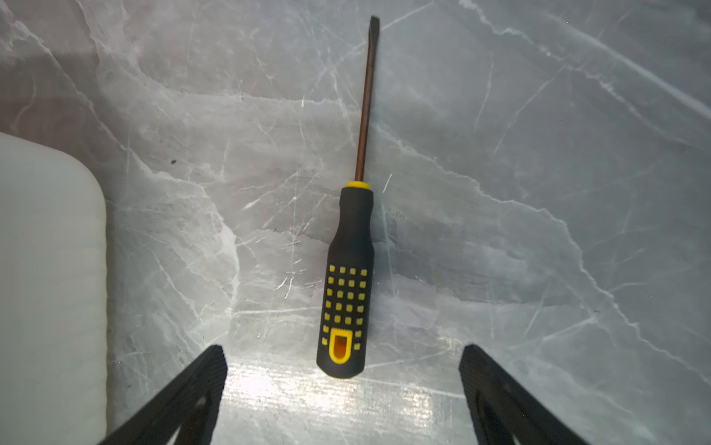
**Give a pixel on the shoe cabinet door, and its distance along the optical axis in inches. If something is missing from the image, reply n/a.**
n/a

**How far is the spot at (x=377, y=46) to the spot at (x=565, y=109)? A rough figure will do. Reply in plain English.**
Estimated: 4 inches.

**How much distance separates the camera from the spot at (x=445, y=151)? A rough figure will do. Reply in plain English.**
Depth: 6 inches.

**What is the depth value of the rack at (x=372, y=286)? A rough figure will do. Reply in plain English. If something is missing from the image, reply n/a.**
n/a

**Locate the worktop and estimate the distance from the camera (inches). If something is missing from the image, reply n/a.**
(x=539, y=193), 6 inches

